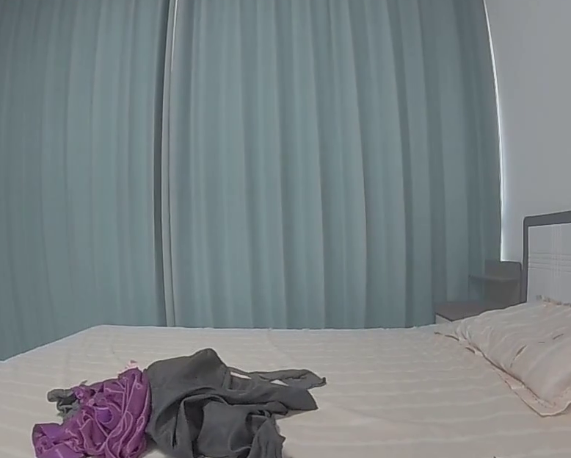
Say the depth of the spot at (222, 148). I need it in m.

It's about 1.963m away.

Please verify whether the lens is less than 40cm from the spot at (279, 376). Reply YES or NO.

NO

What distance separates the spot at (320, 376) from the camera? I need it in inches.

36.6in from the camera.

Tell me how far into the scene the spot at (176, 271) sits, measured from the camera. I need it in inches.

Approximately 76.8in.

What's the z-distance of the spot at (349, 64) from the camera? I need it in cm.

The depth is 189.7cm.

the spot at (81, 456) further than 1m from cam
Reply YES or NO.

NO

